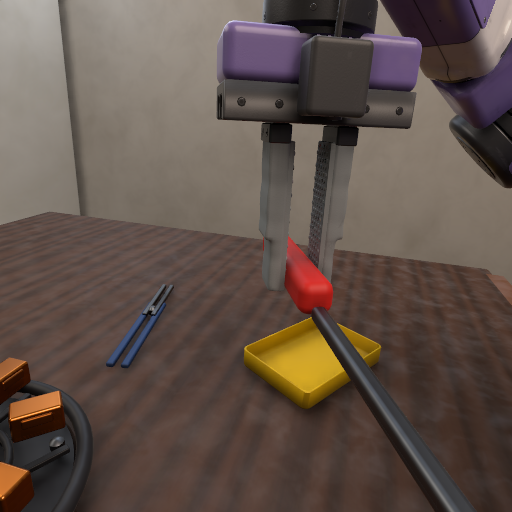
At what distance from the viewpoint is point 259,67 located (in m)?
0.20

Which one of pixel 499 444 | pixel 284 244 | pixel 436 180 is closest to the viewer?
pixel 284 244

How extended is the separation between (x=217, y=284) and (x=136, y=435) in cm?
43.7

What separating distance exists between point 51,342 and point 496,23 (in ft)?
2.23

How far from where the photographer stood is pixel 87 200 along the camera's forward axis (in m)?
2.27

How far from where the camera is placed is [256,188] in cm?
197.8

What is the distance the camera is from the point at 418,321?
2.416 feet

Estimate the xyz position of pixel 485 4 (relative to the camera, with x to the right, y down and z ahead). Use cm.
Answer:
(16.8, -18.5, 27.9)

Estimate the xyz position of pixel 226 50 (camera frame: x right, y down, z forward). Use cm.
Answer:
(-1.5, -10.5, 19.4)

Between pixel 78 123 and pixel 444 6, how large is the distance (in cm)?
224.9

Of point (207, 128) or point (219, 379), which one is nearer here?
point (219, 379)

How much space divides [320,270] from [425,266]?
0.88m

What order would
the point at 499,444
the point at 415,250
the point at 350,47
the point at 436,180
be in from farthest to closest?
the point at 415,250 → the point at 436,180 → the point at 499,444 → the point at 350,47

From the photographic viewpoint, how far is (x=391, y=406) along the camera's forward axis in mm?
145

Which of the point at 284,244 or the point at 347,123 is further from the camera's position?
the point at 284,244

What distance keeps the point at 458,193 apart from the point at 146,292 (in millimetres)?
1535

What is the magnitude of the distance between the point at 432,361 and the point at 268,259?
48.3cm

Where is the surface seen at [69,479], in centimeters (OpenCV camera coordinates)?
(-16.5, 19.7, 33.6)

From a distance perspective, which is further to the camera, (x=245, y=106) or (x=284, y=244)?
(x=284, y=244)

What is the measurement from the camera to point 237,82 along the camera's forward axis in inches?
7.82

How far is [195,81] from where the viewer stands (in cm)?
188.8

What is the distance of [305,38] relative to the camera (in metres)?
0.20

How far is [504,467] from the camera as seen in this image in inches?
16.74
